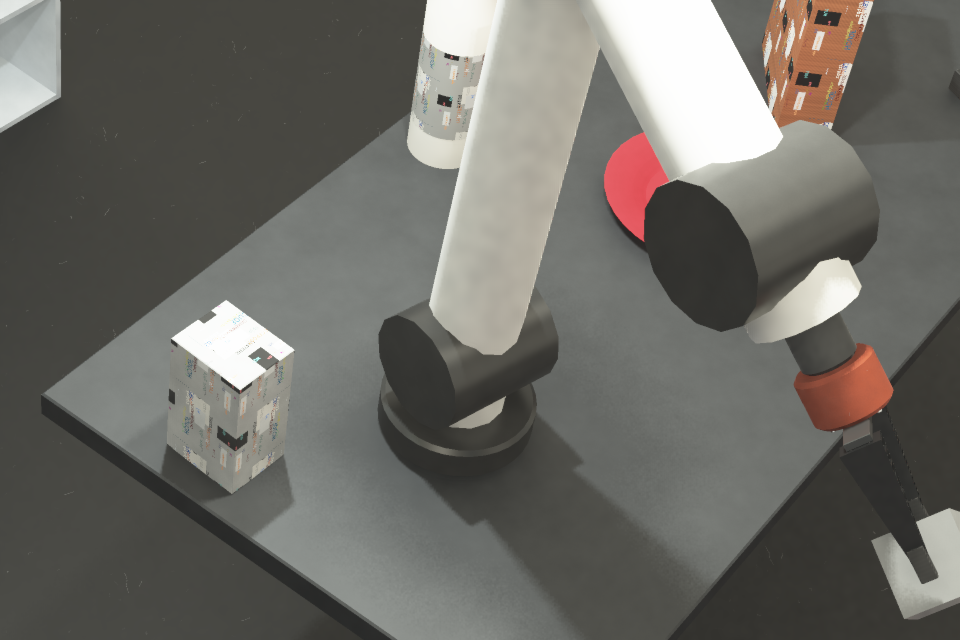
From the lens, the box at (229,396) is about 5.9 ft away.
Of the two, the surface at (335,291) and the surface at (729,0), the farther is the surface at (729,0).
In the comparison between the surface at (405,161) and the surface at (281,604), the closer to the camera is the surface at (405,161).
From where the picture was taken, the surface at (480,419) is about 6.3 ft away.
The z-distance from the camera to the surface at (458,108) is 7.0 ft.
